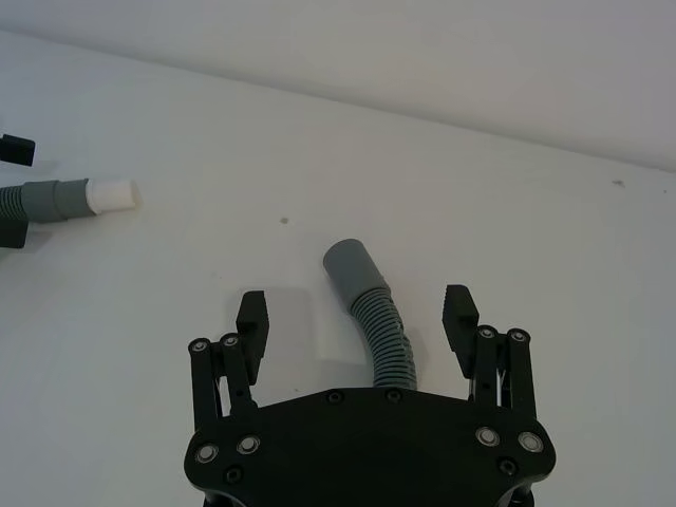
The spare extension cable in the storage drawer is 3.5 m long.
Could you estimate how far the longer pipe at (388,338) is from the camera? 19.8 centimetres
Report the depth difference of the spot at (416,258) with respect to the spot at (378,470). 16.0 centimetres
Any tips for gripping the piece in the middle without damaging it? Grip the smooth end, squeeze gently
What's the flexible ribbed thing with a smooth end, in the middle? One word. Hose
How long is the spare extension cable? The spare extension cable is 3.5 m long.
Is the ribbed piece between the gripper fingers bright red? No, it's grey.
